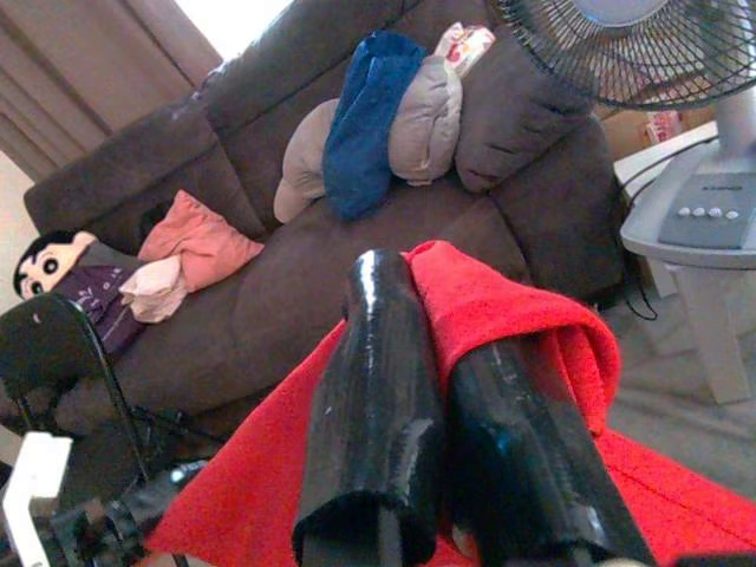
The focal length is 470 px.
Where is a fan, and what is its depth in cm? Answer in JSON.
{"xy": [631, 53], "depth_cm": 52.1}
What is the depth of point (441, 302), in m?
0.071
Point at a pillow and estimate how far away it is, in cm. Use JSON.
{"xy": [195, 233], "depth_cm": 143.6}
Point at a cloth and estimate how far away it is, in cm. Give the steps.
Position in the image: (386, 59)
Endpoints: (342, 218), (393, 33)
Apparent size = sqrt((393 - 342)^2 + (218 - 33)^2) = 192 px
Real size: about 43.1 cm
Depth = focal length * real size / apparent size = 470 * 43.1 / 192 = 105.5 cm
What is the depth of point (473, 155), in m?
0.888
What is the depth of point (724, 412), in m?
0.807
